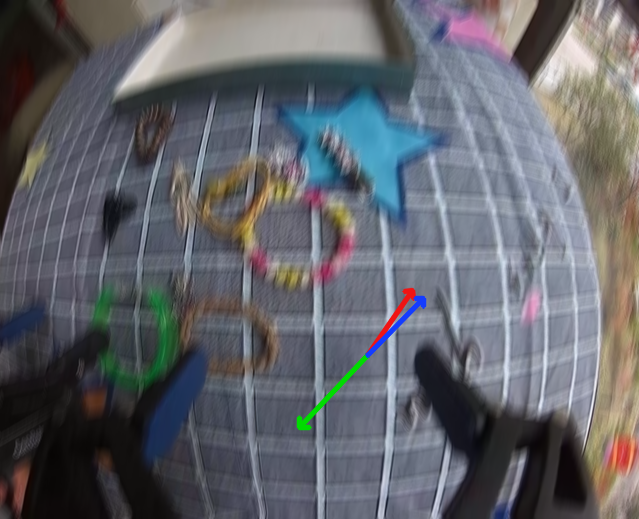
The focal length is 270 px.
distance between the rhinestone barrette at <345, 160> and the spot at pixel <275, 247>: 7.3 cm
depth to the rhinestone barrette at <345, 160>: 17.1 cm
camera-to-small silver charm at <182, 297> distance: 15.7 cm
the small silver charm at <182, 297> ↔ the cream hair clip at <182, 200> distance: 6.9 cm
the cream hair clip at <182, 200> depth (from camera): 17.2 cm
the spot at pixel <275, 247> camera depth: 16.6 cm
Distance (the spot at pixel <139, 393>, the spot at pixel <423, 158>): 26.6 cm
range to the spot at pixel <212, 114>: 19.6 cm
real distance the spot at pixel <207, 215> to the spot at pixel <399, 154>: 14.0 cm
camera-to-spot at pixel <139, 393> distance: 14.4 cm
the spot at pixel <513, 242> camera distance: 16.1 cm
